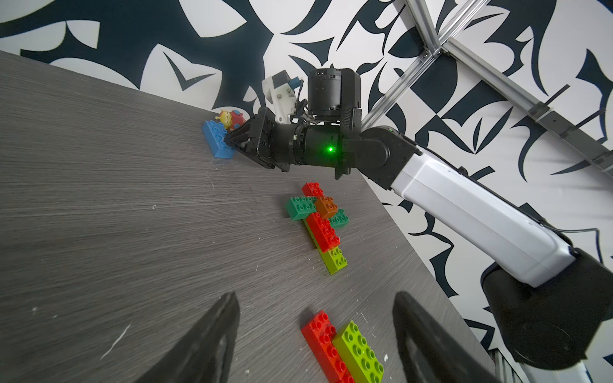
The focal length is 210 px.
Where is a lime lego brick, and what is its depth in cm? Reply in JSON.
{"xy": [365, 367], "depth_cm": 25.3}
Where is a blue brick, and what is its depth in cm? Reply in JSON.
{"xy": [214, 129], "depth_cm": 37.8}
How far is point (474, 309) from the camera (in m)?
0.636
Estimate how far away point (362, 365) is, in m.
0.255
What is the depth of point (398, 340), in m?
0.090
